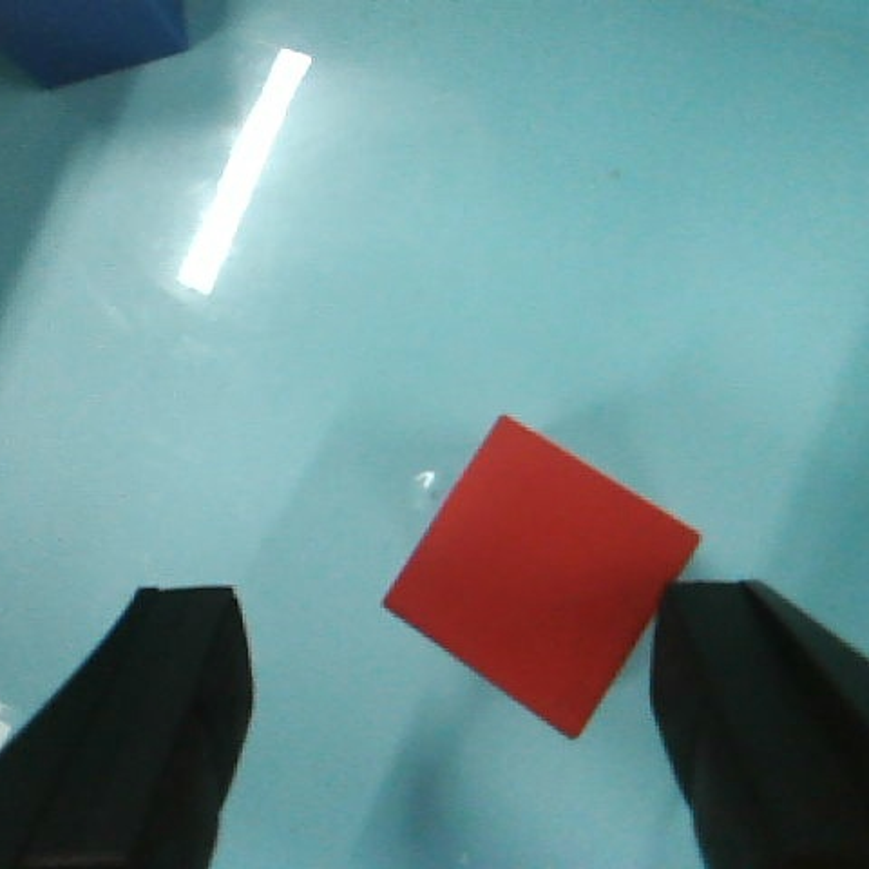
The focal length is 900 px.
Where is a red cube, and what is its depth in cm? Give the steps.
Position in the image: (544, 571)
Edges: (439, 512), (640, 638)
Span in pixels = sqrt((640 - 439)^2 + (638 - 512)^2) = 237 px
Real span ≈ 3.5 cm
Distance = focal length * real span / span in pixels = 900 * 3.5 / 237 = 13.3 cm
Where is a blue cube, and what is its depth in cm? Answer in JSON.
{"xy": [93, 37], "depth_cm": 19.2}
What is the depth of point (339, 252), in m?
0.194
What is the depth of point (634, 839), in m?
0.168
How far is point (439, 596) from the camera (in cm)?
13.6
